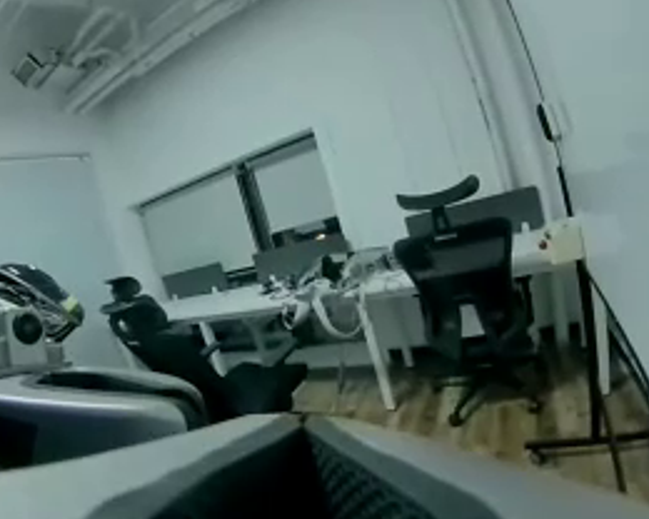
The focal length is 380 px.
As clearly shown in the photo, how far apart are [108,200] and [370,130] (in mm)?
2741

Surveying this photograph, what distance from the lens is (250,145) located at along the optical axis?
2949 mm

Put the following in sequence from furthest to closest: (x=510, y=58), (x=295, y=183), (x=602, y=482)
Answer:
(x=295, y=183)
(x=510, y=58)
(x=602, y=482)

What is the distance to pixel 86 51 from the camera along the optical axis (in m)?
2.669

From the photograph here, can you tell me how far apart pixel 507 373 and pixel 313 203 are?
1855 millimetres

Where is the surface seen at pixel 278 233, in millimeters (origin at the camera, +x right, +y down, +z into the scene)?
(-392, -221, 3182)

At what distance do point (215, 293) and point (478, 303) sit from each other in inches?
92.18

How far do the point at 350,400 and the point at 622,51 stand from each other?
2.436 m

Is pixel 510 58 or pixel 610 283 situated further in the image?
pixel 510 58

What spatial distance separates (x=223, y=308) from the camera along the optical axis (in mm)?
2684

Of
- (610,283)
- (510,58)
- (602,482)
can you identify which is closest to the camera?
(610,283)

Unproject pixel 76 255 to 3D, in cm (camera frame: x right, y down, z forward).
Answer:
(-231.3, -0.6, 312.9)

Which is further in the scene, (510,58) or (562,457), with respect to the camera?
(510,58)

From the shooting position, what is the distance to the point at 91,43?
2.638 meters

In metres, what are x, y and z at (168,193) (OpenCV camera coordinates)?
(-1.526, -0.637, 3.478)

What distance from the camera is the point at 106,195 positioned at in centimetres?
349.0

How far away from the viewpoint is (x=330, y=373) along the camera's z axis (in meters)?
2.946

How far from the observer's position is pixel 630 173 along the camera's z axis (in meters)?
0.476

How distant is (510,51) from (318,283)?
1839 millimetres

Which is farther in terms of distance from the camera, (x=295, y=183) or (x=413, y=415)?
(x=295, y=183)

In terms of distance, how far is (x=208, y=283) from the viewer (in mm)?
3409

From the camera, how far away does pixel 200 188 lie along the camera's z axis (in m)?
3.368

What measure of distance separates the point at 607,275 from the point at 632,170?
1.355ft
